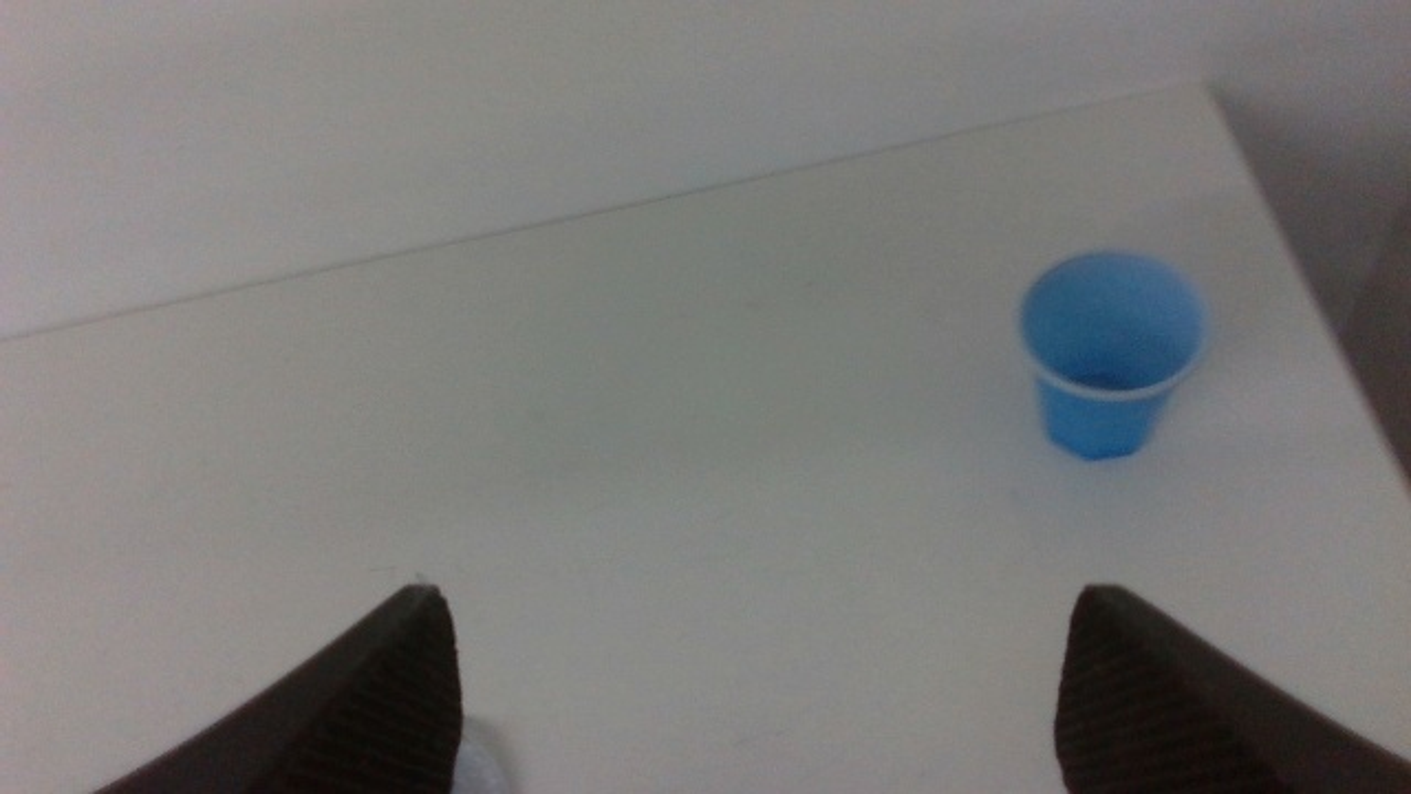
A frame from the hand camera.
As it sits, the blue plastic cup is 73 millimeters tall.
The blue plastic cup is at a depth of 430 millimeters.
